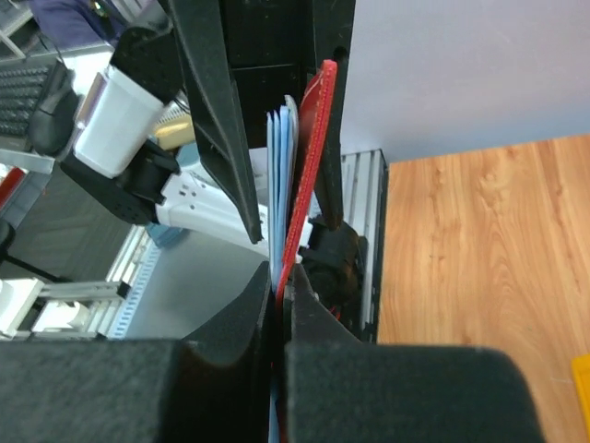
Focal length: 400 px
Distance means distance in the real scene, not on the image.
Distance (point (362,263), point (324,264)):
15.2 centimeters.
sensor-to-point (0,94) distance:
64.1 centimeters.
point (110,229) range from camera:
244.8 centimeters.
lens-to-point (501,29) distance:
55.3 centimeters.
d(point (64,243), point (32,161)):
234.0 centimeters.
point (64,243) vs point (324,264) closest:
Point (324,264).
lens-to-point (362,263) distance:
62.7 centimeters.
